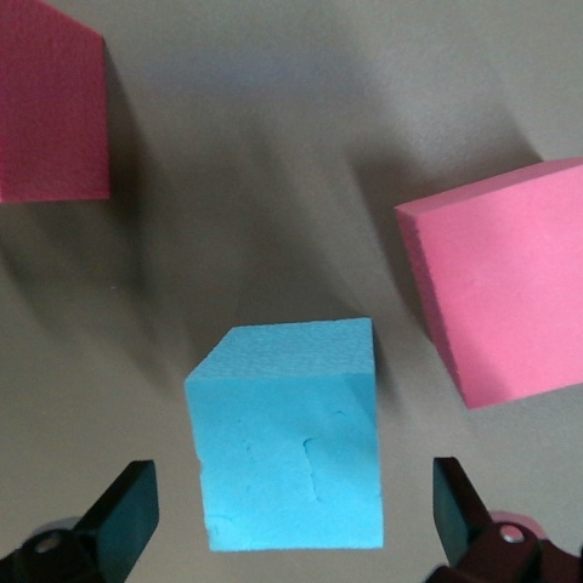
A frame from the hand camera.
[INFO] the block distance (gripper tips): 3.0 cm
